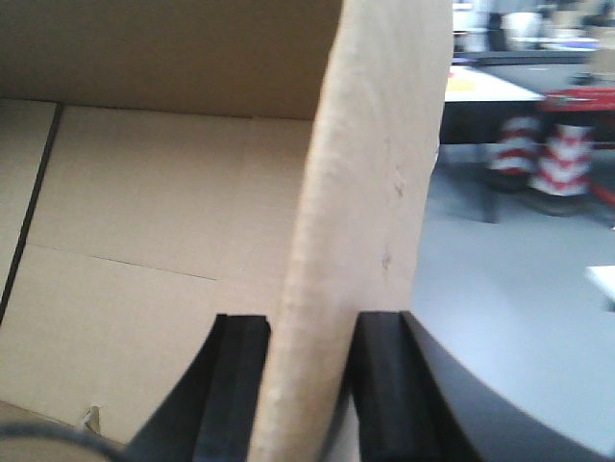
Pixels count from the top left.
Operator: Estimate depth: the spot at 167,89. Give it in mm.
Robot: Roughly 336 mm from the viewpoint.
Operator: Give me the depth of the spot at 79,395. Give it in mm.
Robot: 366 mm.
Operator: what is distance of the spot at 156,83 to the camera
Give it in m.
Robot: About 0.331 m.
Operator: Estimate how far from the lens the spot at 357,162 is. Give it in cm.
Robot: 10.1 cm.
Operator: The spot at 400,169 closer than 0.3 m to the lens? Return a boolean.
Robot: true
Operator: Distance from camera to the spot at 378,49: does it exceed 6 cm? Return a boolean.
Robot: true
